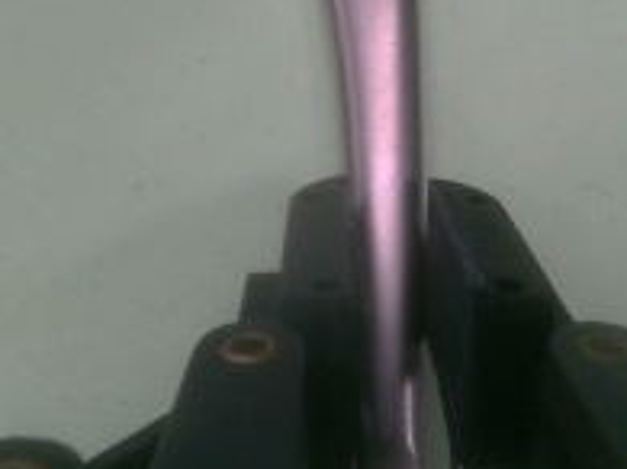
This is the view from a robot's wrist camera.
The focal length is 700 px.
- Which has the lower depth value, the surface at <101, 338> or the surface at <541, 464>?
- The surface at <541, 464> is nearer.
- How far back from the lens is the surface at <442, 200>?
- The surface at <442, 200> sits about 0.091 metres away.
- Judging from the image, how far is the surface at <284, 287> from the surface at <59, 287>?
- My estimate is 0.050 metres.
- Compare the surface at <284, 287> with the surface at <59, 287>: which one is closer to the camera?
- Looks like the surface at <284, 287>.
